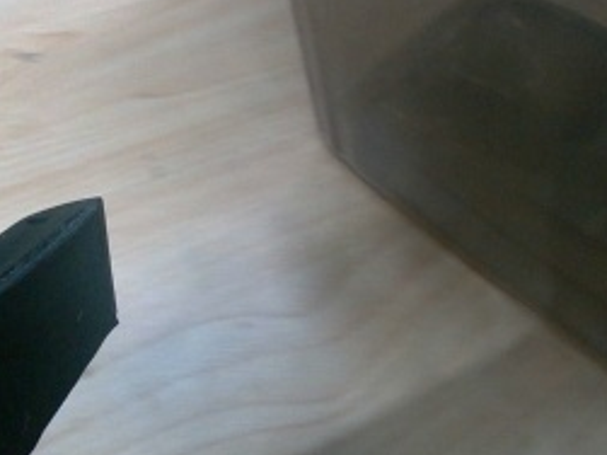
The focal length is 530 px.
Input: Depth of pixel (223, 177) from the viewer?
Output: 18.4 cm
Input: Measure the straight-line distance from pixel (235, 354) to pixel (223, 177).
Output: 6.3 cm
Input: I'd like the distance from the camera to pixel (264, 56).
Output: 21.2 cm
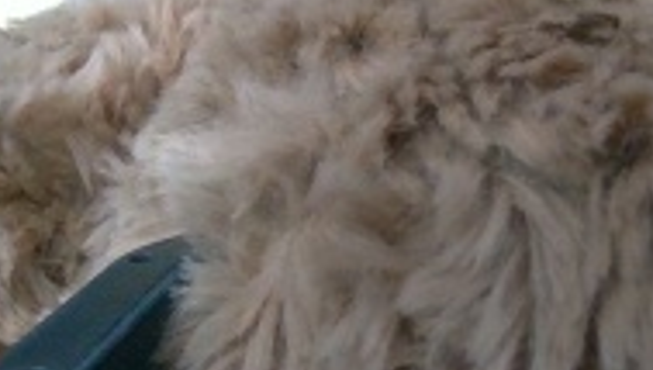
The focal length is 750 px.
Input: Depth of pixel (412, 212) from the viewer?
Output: 6.8 cm
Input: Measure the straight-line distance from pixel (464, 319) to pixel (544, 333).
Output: 0.7 cm
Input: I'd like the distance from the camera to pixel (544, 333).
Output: 6.1 cm
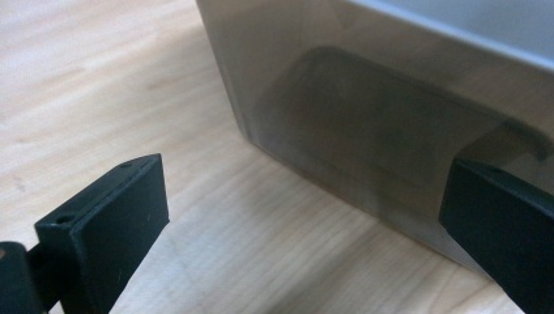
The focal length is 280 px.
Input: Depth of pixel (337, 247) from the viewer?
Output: 15.2 cm
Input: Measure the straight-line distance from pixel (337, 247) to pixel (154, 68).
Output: 19.5 cm
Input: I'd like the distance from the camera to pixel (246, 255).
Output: 15.0 cm
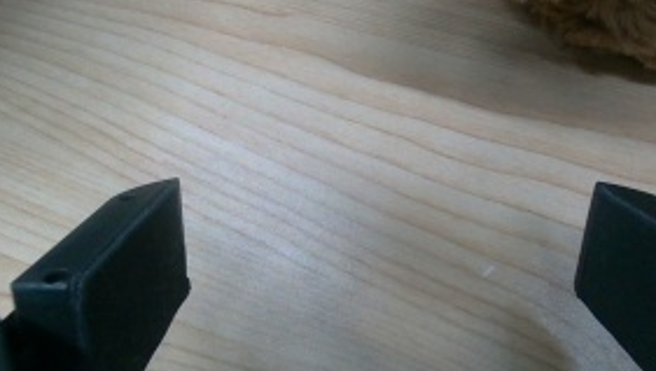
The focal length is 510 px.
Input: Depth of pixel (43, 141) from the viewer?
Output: 16.0 cm
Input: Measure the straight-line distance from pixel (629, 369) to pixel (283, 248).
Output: 8.2 cm
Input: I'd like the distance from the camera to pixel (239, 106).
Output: 16.1 cm
